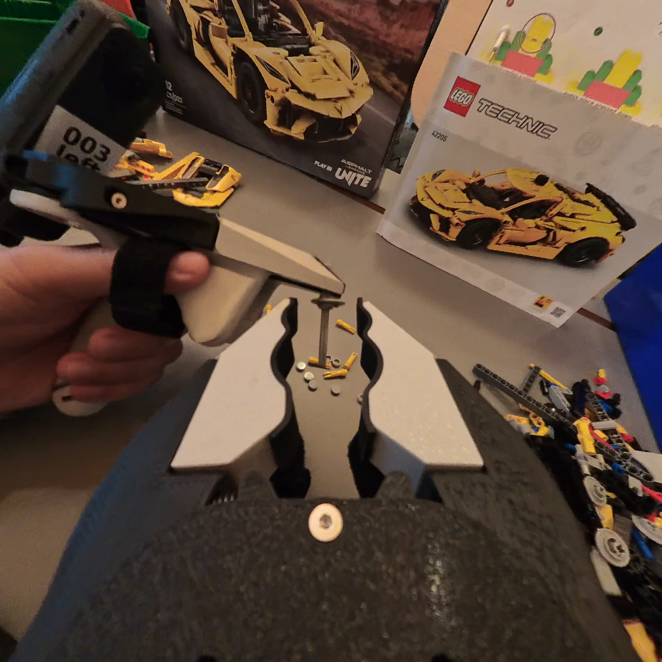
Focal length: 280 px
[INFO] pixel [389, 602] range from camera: 0.041 m
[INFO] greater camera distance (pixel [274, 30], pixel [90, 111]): pixel [274, 30]
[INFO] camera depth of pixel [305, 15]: 0.332 m
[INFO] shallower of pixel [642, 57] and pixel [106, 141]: pixel [106, 141]
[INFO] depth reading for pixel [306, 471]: 0.191 m
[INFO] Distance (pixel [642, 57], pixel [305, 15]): 0.350 m
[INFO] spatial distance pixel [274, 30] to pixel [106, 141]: 0.338 m
